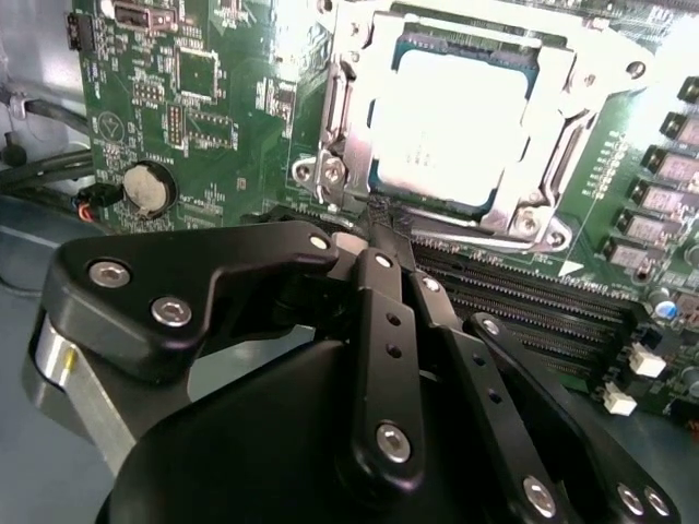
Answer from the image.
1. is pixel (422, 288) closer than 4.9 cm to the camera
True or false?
false
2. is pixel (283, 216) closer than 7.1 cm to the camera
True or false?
false
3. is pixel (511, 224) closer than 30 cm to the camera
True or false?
true
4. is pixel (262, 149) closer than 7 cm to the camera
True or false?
false
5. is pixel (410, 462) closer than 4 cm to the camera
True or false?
false
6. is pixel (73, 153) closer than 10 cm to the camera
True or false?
false
